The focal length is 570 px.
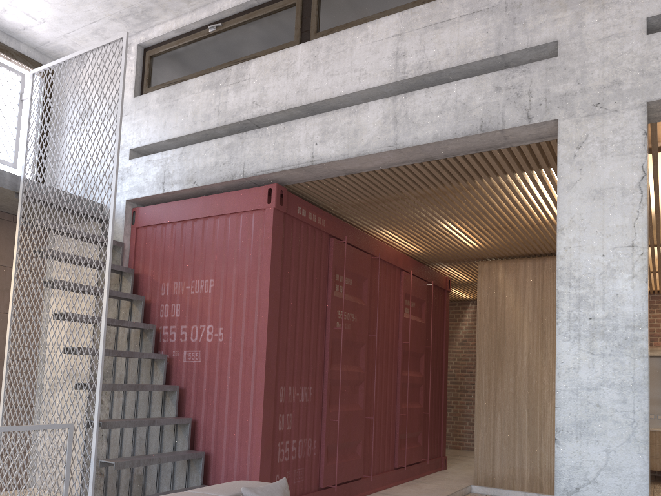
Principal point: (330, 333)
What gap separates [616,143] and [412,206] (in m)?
2.47

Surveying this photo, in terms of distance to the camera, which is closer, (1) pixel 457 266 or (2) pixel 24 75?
(2) pixel 24 75

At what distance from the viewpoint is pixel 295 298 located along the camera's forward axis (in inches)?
215

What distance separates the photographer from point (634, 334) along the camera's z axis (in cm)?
346

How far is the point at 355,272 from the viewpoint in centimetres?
643

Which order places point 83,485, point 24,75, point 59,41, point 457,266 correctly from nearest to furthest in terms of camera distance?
1. point 24,75
2. point 83,485
3. point 59,41
4. point 457,266

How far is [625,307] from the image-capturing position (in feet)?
11.5

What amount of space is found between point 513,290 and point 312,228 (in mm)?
3377

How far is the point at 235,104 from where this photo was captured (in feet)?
17.5

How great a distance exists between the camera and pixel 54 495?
461 cm

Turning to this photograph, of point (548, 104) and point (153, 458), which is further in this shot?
point (153, 458)

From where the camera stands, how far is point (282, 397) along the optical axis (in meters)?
5.26

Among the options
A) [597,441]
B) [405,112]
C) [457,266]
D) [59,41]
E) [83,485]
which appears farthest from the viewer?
[457,266]

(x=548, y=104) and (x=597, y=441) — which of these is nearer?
(x=597, y=441)

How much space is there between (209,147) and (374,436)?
379cm

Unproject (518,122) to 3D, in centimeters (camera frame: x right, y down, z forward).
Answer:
(131, -147, 395)

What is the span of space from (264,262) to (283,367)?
988 mm

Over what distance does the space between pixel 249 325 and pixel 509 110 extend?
2.76 m

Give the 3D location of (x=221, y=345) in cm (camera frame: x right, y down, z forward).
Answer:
(-102, 11, 532)

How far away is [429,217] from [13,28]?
501cm

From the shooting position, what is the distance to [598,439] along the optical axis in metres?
3.51

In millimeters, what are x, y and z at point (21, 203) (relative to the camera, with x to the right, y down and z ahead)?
(-2866, -1202, 5252)

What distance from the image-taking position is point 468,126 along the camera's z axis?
4.14 meters
